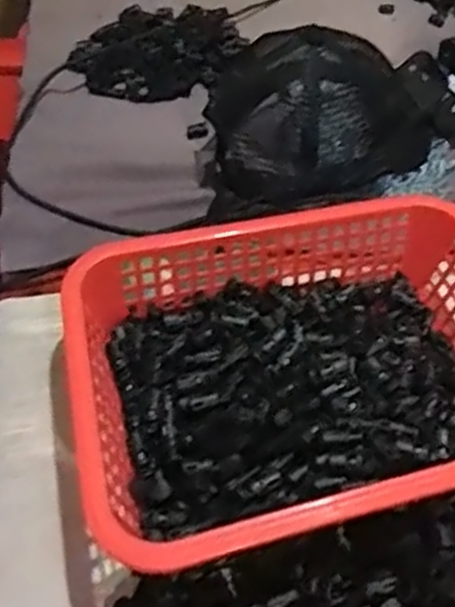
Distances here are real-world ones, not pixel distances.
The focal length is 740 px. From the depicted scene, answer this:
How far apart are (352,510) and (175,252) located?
0.212 meters

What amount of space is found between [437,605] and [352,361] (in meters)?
0.158

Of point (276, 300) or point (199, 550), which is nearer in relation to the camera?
point (199, 550)

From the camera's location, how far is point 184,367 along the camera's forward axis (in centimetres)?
51.1

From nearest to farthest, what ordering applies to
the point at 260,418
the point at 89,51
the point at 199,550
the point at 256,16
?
1. the point at 199,550
2. the point at 260,418
3. the point at 89,51
4. the point at 256,16

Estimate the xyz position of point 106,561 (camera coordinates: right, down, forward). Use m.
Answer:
(-0.070, 0.149, 0.466)

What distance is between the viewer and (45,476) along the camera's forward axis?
1.618ft

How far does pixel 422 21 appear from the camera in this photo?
2.834 ft

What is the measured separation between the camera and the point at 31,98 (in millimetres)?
696

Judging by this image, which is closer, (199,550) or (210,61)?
(199,550)

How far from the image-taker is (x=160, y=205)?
0.638 meters

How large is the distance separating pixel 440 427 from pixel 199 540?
18.3 cm

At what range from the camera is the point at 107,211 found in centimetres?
62.9

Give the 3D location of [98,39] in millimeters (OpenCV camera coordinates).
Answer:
(-138, -282, 768)

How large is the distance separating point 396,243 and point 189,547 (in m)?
0.289

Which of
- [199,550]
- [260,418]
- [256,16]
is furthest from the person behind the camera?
[256,16]

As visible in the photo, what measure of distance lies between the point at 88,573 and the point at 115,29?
0.558 m

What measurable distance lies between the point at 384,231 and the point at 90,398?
0.255m

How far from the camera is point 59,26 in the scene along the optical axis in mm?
749

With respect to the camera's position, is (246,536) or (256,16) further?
(256,16)

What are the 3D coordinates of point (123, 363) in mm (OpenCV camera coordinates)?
(-68, 38, 504)

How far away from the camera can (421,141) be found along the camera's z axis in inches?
27.53

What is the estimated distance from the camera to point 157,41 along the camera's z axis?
76.4cm
